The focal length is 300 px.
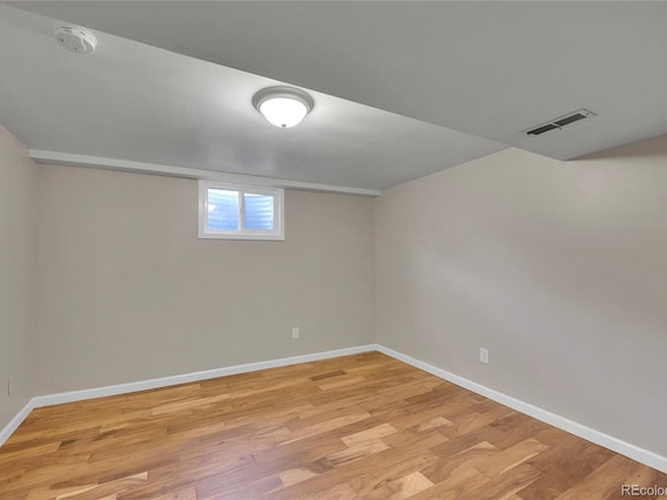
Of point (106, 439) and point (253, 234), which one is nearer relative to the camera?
point (106, 439)

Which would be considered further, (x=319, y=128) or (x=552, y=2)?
(x=319, y=128)

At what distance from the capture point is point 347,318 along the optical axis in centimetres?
408

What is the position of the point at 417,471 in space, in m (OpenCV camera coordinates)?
(0.51, 1.35, 1.82)

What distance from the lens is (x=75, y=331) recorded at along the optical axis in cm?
265

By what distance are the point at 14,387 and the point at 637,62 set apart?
415 cm

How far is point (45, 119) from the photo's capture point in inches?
75.4

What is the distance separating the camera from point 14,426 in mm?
2137

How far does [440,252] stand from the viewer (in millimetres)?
3348

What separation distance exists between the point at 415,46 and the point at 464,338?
279 cm

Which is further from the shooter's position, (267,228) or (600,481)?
(267,228)

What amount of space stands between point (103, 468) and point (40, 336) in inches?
59.9

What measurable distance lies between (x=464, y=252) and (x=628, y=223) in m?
1.24

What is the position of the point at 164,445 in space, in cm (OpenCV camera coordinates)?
(-118, 137, 202)

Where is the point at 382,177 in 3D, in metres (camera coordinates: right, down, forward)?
(0.58, -0.87, 3.57)

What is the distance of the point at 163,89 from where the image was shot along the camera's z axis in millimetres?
1598

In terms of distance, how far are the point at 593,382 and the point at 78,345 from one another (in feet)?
13.9

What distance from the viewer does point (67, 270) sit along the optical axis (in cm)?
264

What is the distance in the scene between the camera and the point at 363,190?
4.07 m

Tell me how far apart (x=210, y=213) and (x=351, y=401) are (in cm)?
246

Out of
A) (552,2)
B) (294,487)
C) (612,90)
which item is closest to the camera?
(552,2)

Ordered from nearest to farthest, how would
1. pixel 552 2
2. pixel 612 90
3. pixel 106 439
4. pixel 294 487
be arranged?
pixel 552 2 < pixel 612 90 < pixel 294 487 < pixel 106 439

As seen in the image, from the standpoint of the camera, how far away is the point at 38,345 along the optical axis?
251 centimetres
